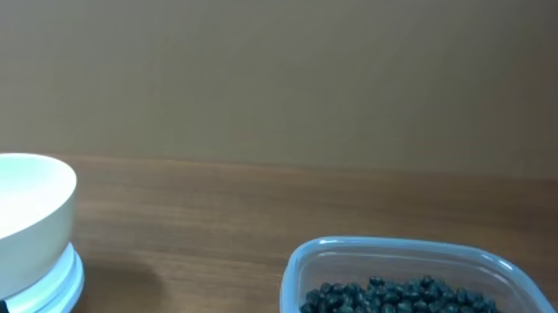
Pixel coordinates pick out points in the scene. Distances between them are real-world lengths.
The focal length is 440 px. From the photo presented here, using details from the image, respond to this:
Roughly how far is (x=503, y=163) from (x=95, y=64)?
574 millimetres

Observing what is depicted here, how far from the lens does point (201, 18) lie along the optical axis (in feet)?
1.87

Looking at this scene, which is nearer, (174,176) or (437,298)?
(437,298)

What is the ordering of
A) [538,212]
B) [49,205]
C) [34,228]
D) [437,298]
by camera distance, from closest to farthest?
1. [34,228]
2. [437,298]
3. [49,205]
4. [538,212]

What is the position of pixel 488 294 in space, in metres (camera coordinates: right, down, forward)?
(0.146, 0.098, 0.326)

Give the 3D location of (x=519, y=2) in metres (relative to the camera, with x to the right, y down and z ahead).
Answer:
(0.274, -0.178, 0.547)

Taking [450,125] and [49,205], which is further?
[450,125]

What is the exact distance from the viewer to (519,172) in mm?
630

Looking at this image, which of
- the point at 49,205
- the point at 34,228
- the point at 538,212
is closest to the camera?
the point at 34,228

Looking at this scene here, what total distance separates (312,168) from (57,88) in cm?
39.2

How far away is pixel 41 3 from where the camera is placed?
1.875 feet

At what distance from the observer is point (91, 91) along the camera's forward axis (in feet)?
2.02

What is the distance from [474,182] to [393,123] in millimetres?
132

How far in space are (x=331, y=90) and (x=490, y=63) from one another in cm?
19.2

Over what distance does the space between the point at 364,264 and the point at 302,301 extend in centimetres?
5.8

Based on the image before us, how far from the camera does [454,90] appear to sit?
59.0cm

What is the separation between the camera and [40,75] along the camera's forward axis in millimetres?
611

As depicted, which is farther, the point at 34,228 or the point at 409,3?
the point at 409,3

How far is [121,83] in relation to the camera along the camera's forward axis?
610mm

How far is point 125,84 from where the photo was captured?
61.0 cm

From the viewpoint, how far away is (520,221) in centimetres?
52.8

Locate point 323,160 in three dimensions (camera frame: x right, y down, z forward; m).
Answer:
(0.061, 0.006, 0.639)

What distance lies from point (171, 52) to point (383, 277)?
0.41m
